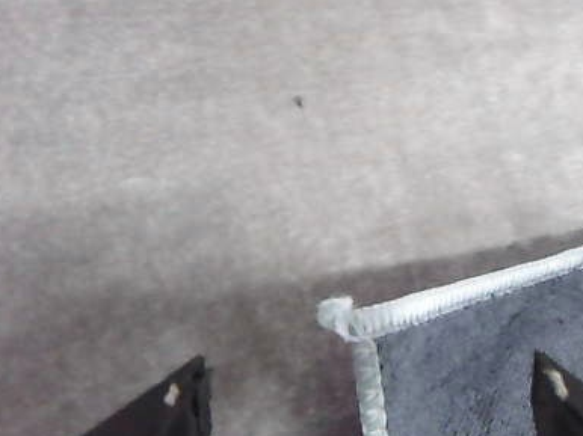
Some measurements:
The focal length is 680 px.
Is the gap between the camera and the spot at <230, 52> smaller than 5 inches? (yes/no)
no
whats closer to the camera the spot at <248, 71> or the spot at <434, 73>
the spot at <248, 71>
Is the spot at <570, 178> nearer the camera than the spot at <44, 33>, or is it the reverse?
the spot at <44, 33>
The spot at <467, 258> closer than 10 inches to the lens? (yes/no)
yes
